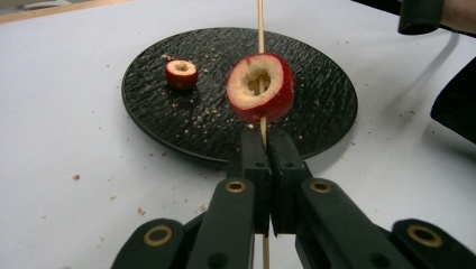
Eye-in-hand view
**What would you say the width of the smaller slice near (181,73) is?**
About 2.7 cm.

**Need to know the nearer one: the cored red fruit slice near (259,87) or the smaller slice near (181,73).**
The cored red fruit slice.

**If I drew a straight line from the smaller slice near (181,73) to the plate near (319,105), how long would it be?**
The distance is about 12.5 cm.

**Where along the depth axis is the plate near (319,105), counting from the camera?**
The camera is 21.7 cm from the plate near (319,105).

